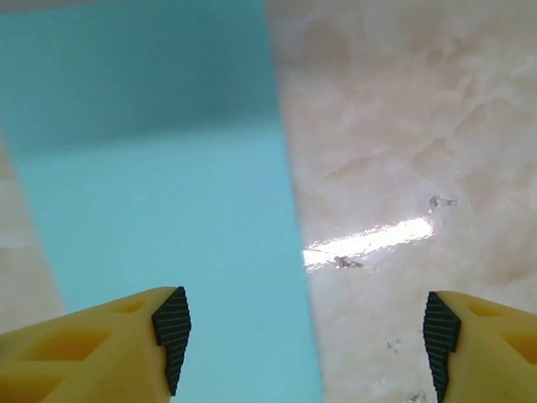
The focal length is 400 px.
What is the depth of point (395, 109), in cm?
17.5
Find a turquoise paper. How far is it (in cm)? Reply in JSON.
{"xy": [136, 108], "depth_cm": 15.5}
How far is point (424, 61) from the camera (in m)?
0.17
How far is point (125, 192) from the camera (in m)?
0.16
